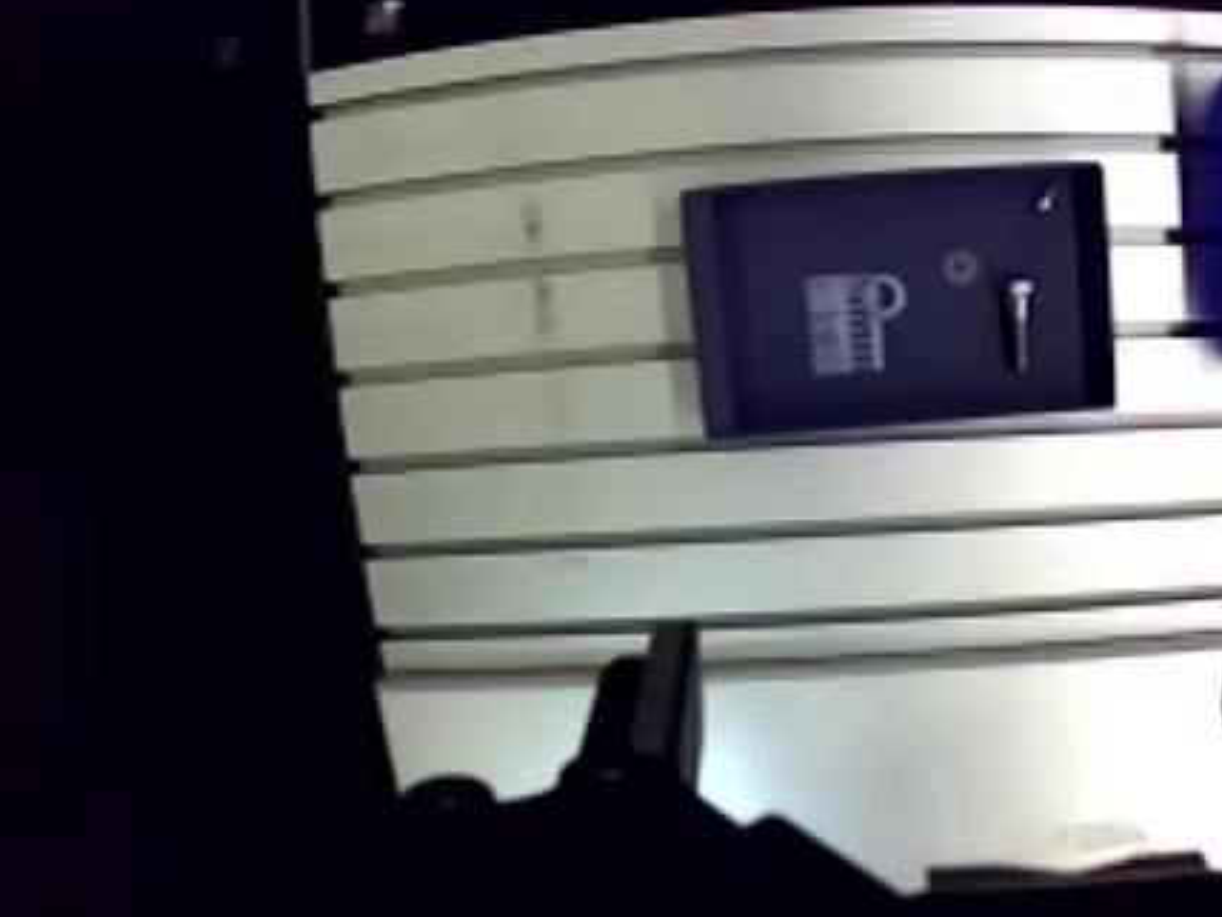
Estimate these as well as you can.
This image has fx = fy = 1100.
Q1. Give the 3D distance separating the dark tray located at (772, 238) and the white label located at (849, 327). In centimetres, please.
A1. Approx. 6.0 cm

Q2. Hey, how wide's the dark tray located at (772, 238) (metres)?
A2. Approx. 0.128 m

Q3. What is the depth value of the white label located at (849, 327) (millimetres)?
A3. Approx. 553 mm

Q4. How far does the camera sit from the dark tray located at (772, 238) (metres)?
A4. Approx. 0.542 m

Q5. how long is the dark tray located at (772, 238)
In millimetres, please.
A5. Approx. 209 mm

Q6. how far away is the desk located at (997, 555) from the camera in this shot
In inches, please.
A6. Approx. 23.2 in

